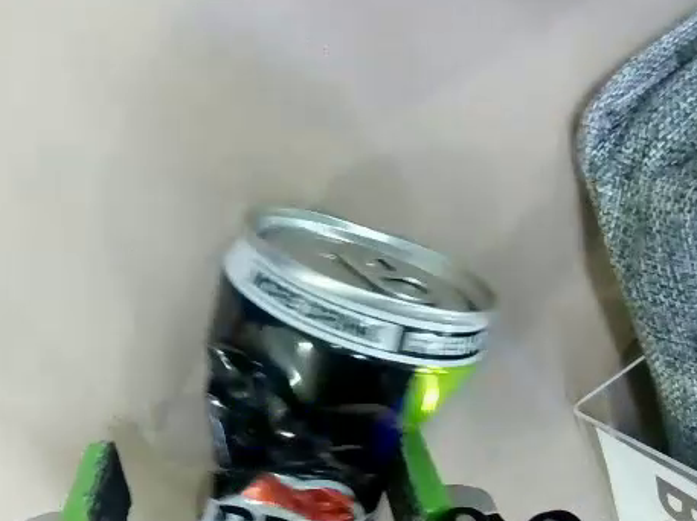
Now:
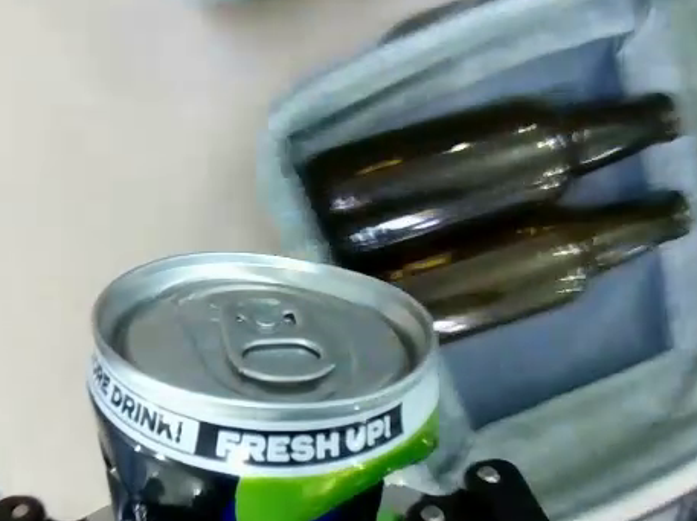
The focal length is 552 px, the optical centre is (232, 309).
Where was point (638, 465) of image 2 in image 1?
out of view
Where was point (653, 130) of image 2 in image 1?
out of view
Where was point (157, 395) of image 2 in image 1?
moved
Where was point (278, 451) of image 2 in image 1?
moved
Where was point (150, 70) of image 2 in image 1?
[347, 38]
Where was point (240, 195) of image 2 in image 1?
[535, 290]
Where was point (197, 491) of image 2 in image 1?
moved
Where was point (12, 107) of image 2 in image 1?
[27, 151]
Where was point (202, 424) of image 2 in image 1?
moved
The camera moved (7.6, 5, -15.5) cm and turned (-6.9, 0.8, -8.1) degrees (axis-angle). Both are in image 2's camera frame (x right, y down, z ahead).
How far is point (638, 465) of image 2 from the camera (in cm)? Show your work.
Match in image 1: out of view, so can't triangulate
Depth ~ 27.0 cm
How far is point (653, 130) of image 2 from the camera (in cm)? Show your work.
Match in image 1: out of view, so can't triangulate
Depth ~ 19.8 cm
